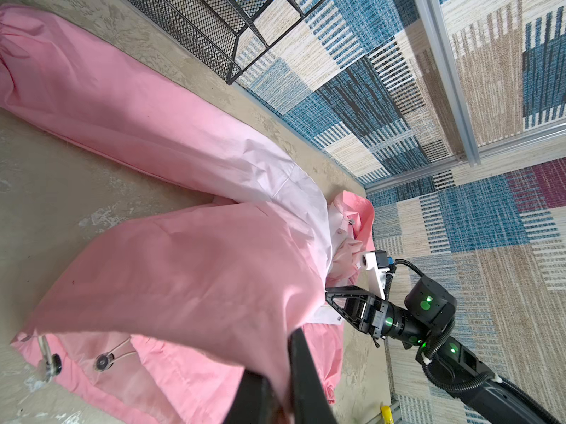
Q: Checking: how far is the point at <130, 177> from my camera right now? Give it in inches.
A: 13.4 inches
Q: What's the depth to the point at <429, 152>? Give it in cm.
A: 84.5 centimeters
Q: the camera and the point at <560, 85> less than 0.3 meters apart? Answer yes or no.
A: No
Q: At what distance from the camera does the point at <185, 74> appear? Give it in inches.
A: 17.7 inches
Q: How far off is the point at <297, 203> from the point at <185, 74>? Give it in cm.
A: 32.1 centimeters
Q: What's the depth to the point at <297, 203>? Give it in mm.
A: 385 millimeters
